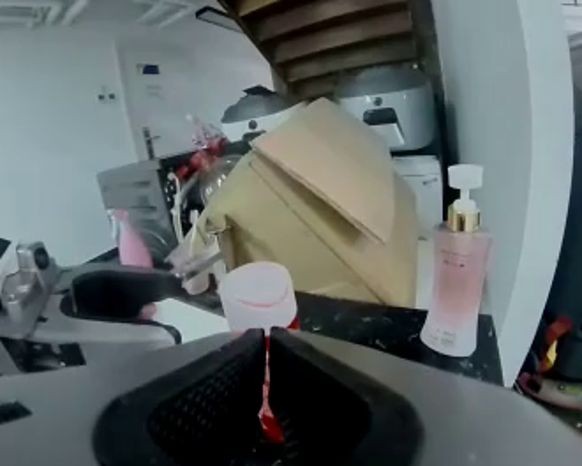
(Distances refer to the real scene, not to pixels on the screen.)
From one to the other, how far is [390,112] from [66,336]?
137.8cm

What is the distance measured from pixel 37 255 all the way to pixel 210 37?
3.87 metres

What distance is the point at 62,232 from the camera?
5.947 feet

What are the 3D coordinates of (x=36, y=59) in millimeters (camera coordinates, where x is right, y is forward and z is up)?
(-2102, 1332, 1366)

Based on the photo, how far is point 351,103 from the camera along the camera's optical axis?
1252 millimetres

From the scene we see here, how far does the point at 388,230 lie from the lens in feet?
1.41

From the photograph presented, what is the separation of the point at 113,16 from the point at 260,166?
9.738ft

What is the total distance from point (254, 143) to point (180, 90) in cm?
300.7

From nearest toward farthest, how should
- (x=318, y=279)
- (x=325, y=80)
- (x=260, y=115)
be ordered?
(x=318, y=279), (x=260, y=115), (x=325, y=80)

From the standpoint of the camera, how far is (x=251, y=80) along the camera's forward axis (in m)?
3.65

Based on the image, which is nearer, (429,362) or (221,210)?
(429,362)

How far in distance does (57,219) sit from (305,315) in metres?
2.37

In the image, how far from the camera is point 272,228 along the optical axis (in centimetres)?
49.1

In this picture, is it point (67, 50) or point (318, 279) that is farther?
point (67, 50)

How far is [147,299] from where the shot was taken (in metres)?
0.23

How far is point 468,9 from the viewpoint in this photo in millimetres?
650

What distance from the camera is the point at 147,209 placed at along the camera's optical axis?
35.27 inches

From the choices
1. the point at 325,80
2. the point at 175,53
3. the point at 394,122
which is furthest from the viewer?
the point at 175,53

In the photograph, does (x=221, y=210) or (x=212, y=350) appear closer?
(x=212, y=350)

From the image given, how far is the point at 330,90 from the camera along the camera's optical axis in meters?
2.26

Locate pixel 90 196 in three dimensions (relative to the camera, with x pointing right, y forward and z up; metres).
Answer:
(-1.796, 2.002, 0.280)

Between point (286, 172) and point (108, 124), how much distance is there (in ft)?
8.26

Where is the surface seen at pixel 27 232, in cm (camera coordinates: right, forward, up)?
(-207.7, 155.5, -6.8)
